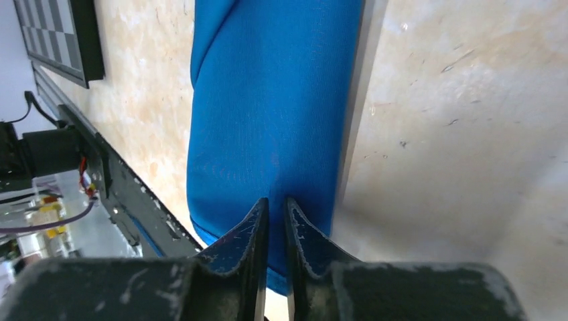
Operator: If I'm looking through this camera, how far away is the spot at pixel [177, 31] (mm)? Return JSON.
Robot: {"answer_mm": 193}
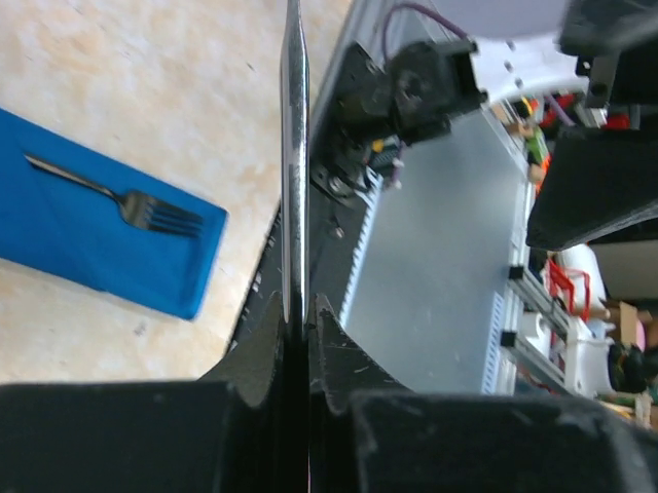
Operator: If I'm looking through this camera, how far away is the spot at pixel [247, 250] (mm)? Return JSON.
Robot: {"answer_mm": 399}
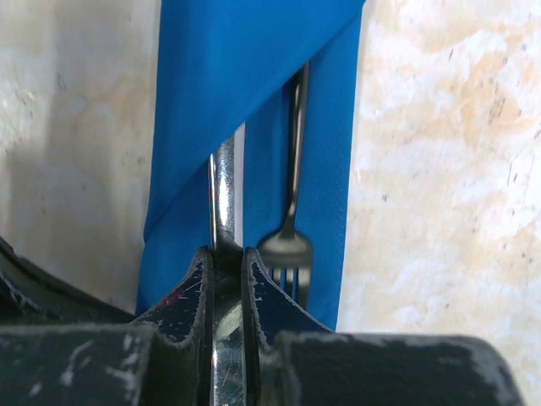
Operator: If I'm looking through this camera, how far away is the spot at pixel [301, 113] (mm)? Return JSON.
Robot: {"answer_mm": 162}
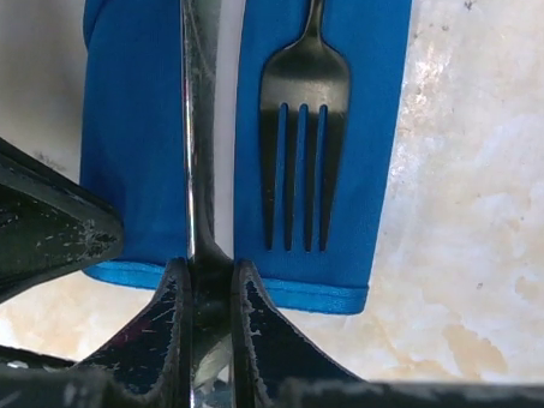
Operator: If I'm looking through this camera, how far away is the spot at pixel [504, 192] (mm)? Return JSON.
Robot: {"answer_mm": 177}
